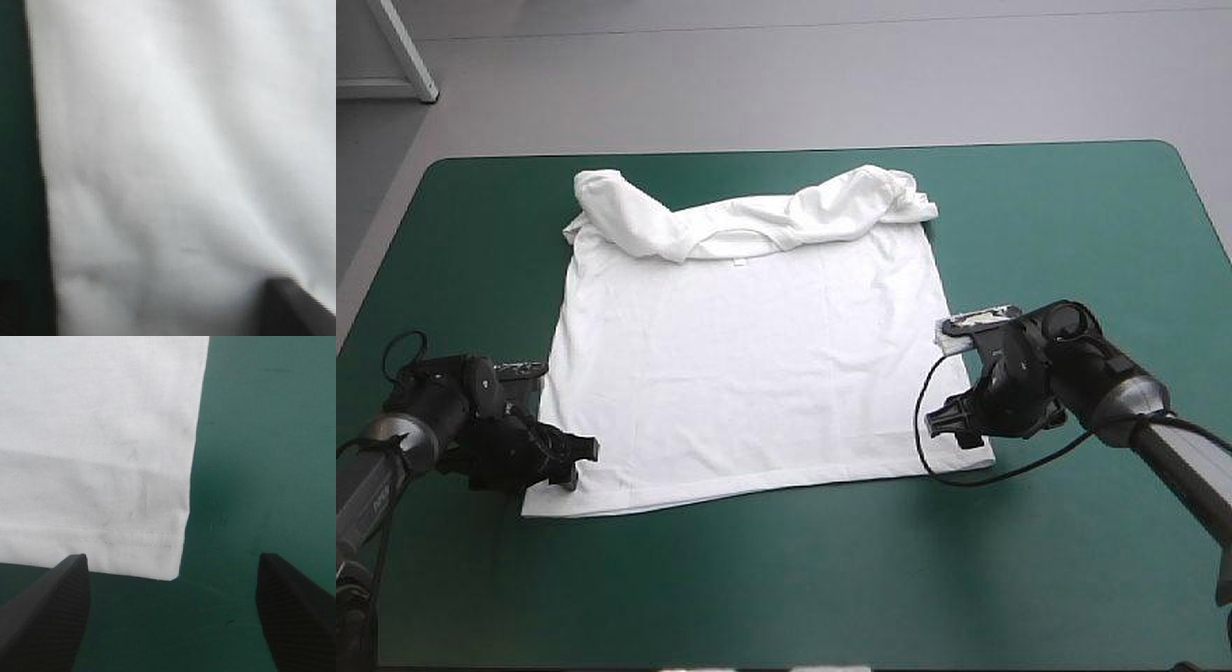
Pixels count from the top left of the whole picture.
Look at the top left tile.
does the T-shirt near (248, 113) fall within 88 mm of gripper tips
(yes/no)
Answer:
yes
